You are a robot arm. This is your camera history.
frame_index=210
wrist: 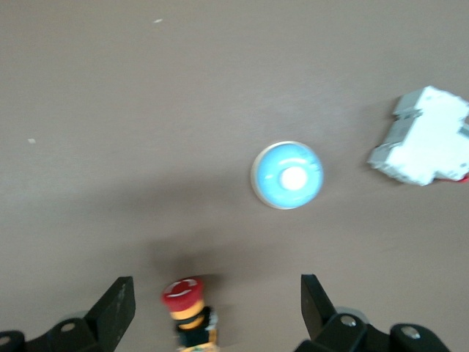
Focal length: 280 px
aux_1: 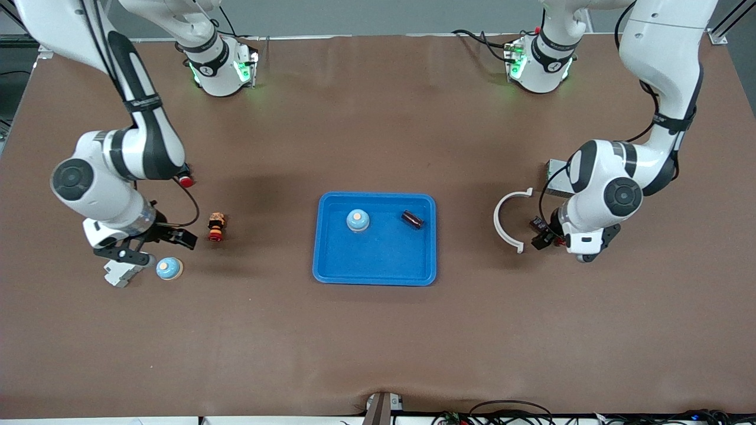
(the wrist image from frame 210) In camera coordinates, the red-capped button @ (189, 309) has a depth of 10 inches.
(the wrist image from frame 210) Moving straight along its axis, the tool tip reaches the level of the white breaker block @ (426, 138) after 3 inches.
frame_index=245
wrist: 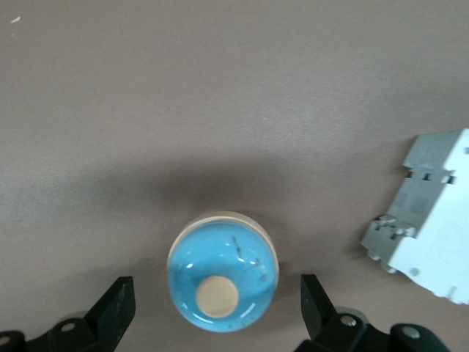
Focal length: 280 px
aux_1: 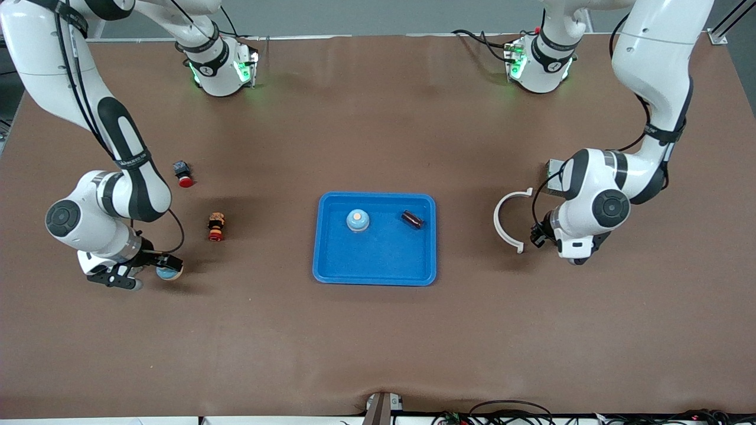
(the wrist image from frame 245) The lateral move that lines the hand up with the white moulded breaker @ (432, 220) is 4 inches right.
